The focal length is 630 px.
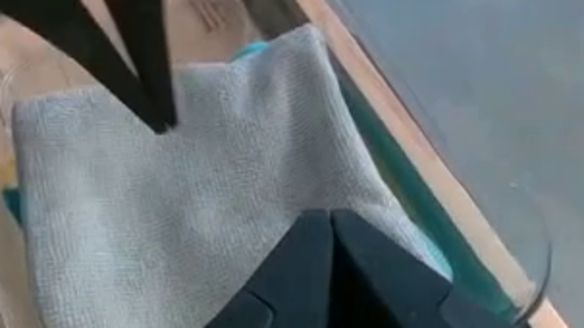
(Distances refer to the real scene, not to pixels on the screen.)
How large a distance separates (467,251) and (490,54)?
1250mm

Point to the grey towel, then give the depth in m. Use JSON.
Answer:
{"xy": [197, 215], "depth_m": 0.252}

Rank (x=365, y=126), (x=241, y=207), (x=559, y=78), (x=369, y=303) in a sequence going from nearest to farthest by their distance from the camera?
(x=369, y=303) < (x=241, y=207) < (x=365, y=126) < (x=559, y=78)

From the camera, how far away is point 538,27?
4.967ft

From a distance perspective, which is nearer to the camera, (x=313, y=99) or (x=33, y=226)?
(x=33, y=226)

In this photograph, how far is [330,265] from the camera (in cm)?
8.4

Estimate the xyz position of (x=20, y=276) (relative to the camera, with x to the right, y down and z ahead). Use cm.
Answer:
(-12.7, 5.2, 29.0)

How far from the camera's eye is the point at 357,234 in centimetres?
9.5

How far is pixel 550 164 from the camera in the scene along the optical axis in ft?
4.416

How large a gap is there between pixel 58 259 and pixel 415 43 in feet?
4.326

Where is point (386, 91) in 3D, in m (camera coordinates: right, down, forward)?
(0.052, -0.040, 0.347)

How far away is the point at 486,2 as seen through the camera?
60.40 inches

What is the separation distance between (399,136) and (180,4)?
0.493ft

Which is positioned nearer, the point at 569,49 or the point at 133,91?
the point at 133,91

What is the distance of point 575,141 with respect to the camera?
1.377m

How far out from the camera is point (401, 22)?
4.878 feet

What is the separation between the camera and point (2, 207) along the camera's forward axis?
304mm

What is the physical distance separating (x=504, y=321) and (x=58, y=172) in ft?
0.707
